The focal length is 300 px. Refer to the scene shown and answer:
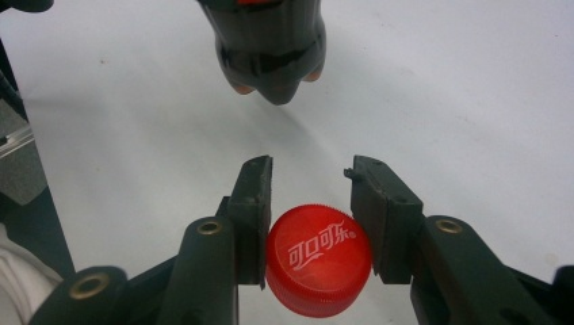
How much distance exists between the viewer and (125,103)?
26.3 cm

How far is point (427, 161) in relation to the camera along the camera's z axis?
19.3 centimetres

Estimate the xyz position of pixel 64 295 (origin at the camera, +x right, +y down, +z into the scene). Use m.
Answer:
(-0.040, 0.024, 0.052)

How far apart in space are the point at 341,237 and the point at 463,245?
29 millimetres

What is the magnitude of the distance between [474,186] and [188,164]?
0.193 meters

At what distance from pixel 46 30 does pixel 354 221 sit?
1.421ft

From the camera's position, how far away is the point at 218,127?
0.233 meters

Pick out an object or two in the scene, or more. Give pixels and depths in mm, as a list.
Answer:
- red screw cap [318, 260]: 76 mm

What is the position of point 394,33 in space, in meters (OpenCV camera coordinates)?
(0.095, -0.113, 0.257)

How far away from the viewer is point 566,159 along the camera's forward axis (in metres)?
0.180

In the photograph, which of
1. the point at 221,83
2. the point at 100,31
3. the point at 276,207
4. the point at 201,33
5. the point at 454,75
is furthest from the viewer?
the point at 100,31

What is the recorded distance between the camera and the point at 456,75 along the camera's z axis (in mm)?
224

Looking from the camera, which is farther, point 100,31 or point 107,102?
point 100,31

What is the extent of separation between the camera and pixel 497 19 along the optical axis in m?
0.247

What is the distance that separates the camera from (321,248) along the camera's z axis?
0.257ft

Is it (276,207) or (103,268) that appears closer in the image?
(103,268)

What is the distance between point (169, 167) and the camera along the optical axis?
221 millimetres

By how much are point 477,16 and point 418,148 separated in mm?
149
